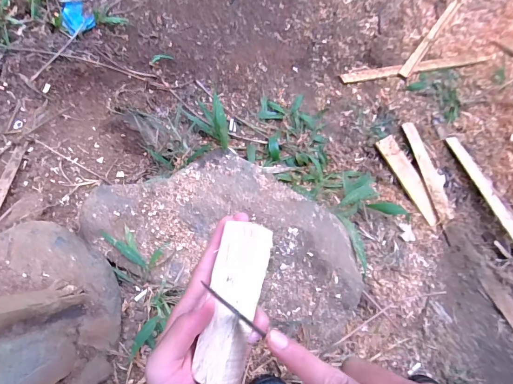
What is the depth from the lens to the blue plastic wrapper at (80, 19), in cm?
73.6
